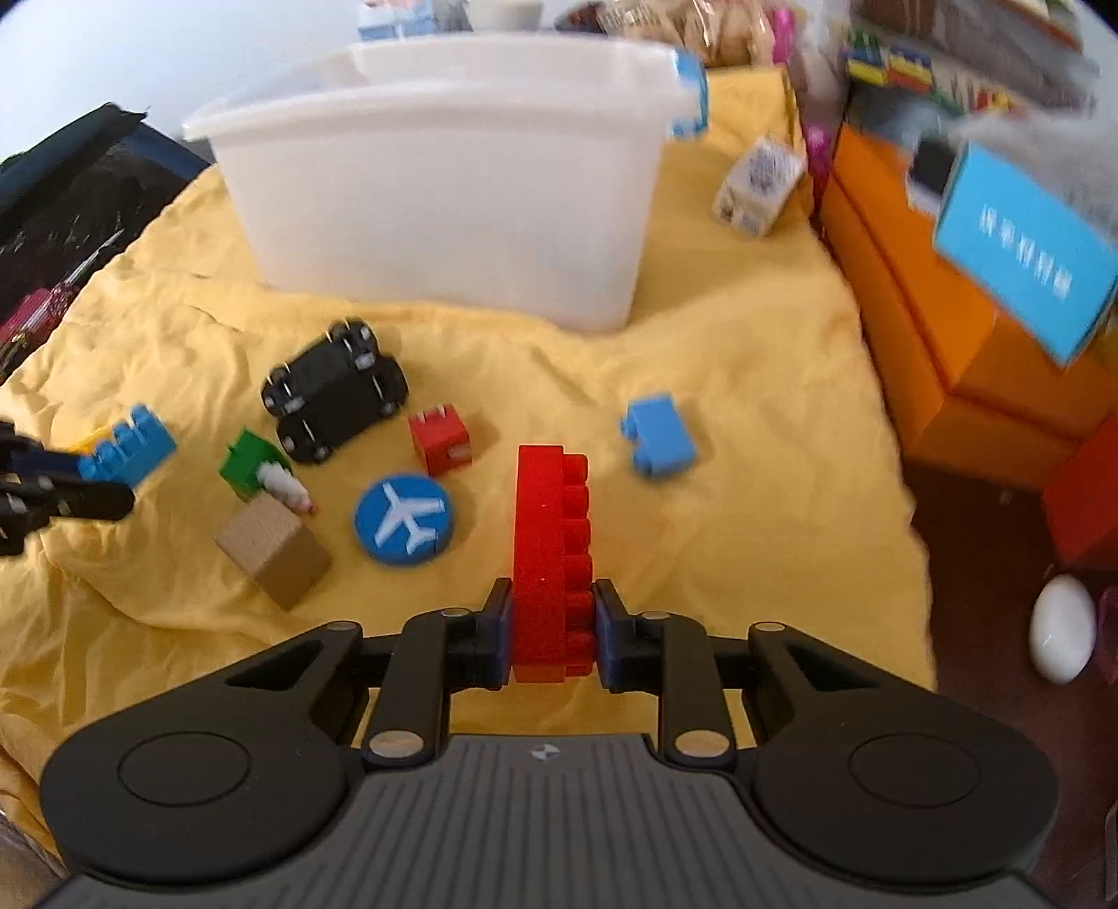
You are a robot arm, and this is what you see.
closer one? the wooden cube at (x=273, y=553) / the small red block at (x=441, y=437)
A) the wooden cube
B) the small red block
A
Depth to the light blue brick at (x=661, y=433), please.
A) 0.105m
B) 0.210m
B
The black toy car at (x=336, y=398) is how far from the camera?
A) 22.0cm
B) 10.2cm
A
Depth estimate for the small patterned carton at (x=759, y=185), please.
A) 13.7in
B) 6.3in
A
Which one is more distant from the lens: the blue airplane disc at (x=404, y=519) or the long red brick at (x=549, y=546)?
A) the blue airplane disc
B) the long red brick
A
